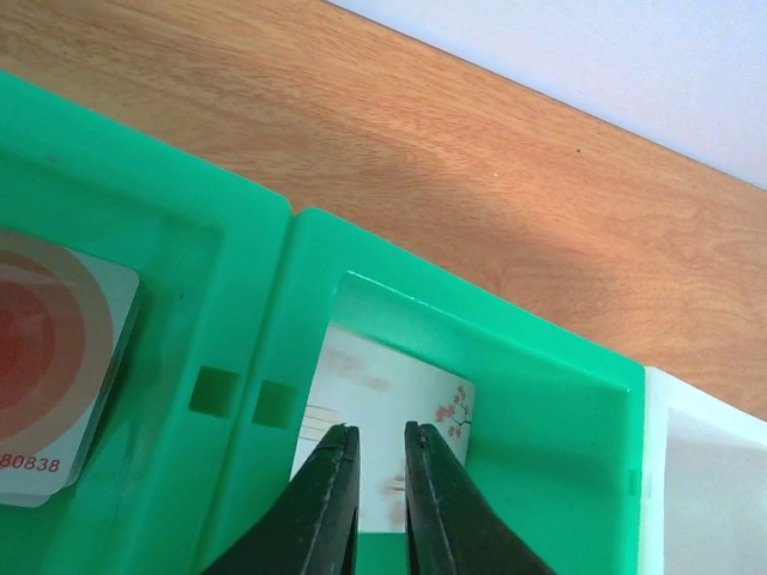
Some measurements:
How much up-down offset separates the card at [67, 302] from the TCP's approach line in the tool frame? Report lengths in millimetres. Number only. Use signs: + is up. 20
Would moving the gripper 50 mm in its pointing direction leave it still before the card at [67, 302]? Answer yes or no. no
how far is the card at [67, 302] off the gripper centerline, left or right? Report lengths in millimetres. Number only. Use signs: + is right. -75
